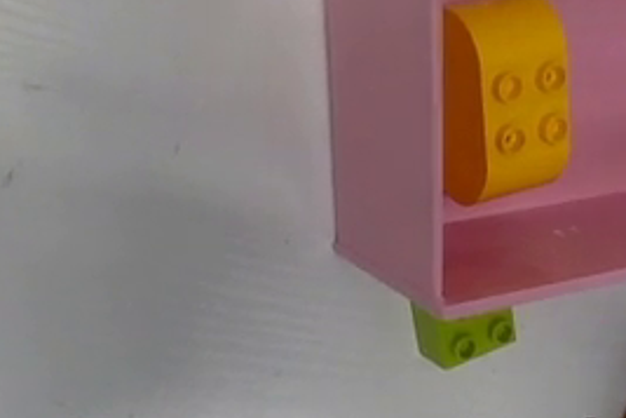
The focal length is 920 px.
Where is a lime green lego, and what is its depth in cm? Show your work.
Position in the image: (448, 344)
Edges: (419, 336), (513, 341)
Size in pixels = sqrt((513 - 419)^2 + (341 - 336)^2) = 94 px
Physical size: about 3.4 cm
Depth = focal length * physical size / size in pixels = 920 * 3.4 / 94 = 33.3 cm
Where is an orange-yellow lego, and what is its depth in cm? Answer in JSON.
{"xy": [507, 85], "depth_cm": 27.6}
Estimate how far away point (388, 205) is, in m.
0.274
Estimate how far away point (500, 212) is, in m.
0.339
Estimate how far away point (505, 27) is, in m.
0.275
